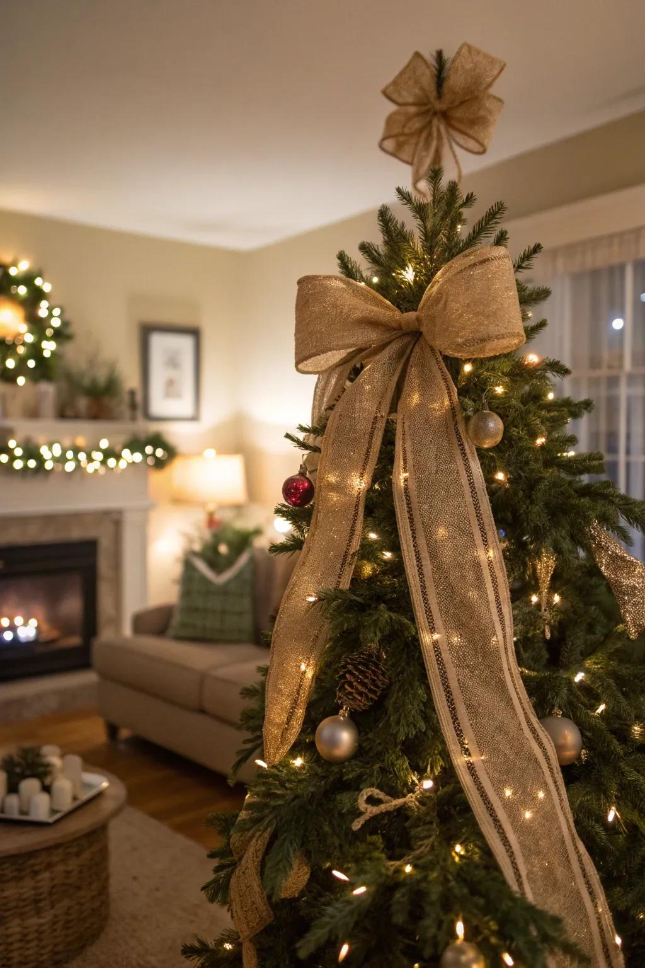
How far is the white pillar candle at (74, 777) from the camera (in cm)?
239.1
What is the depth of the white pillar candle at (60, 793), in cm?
225.6
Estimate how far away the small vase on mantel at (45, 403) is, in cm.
464.1
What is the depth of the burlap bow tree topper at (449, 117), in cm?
189.6
